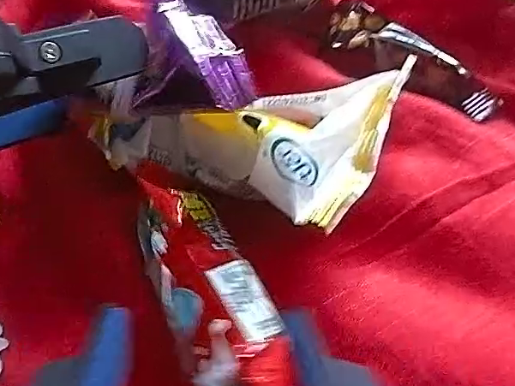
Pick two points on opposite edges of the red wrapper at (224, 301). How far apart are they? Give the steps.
Physical size ≈ 2.4 cm
Endpoints: (167, 322), (263, 287)
Size in the image = √((263 - 167)² + (322 - 287)²) = 102 px
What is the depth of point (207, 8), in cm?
17.1
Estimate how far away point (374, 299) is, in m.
0.129
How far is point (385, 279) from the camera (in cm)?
13.4
